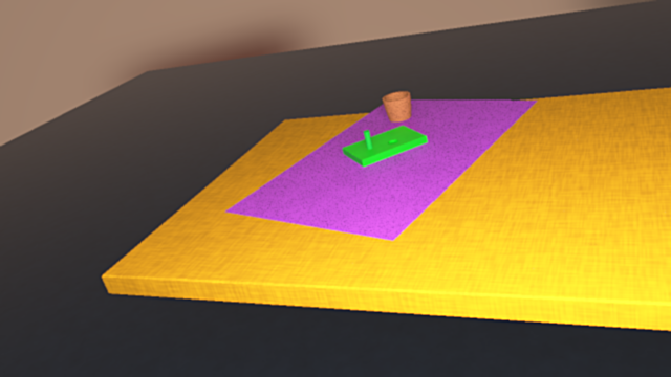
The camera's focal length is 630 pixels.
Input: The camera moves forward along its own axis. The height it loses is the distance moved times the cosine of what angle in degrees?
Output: 66
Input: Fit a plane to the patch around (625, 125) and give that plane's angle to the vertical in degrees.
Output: 90
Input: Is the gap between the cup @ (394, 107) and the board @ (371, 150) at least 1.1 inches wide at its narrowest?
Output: yes
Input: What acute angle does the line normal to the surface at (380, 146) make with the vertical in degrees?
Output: 0
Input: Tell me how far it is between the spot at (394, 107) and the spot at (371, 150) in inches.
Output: 5.4
